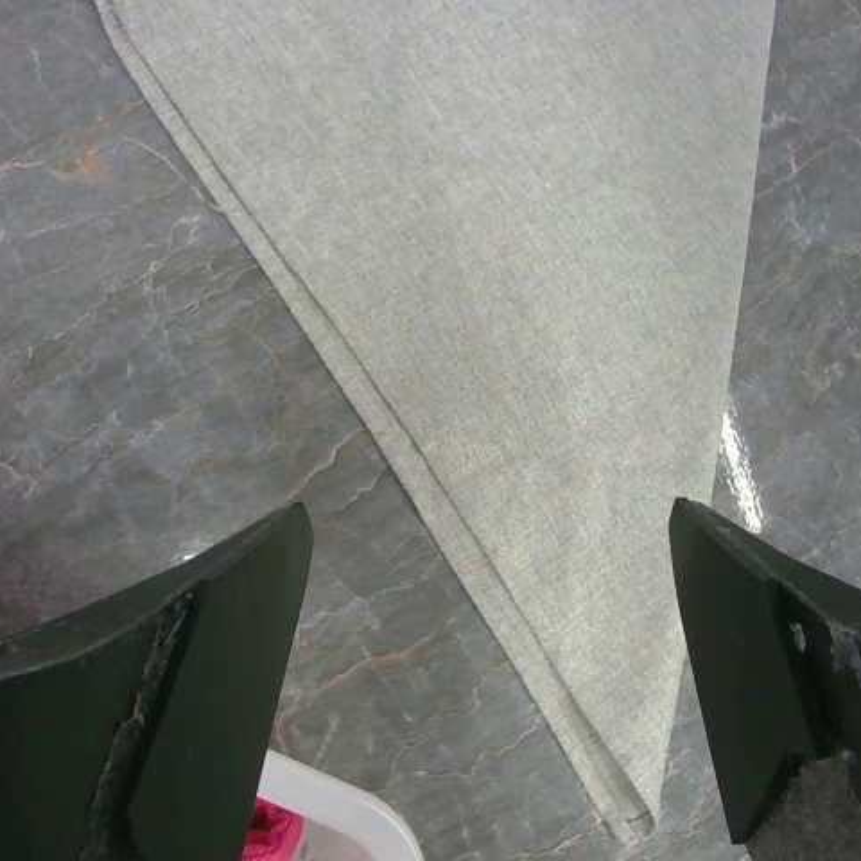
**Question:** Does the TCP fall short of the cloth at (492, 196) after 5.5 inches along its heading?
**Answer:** yes

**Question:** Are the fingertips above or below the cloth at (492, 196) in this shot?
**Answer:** below

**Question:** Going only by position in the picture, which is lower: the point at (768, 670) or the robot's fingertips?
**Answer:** the point at (768, 670)

